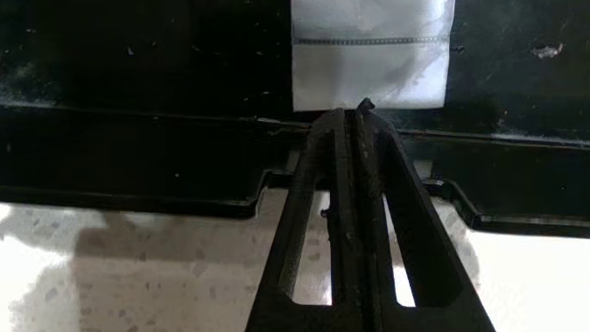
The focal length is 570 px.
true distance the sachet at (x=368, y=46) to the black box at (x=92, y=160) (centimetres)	7
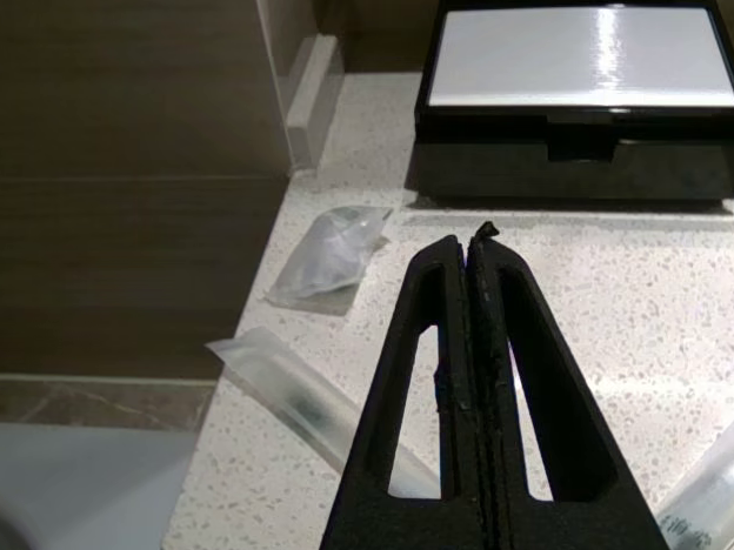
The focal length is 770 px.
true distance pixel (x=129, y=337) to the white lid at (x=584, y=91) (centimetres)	48
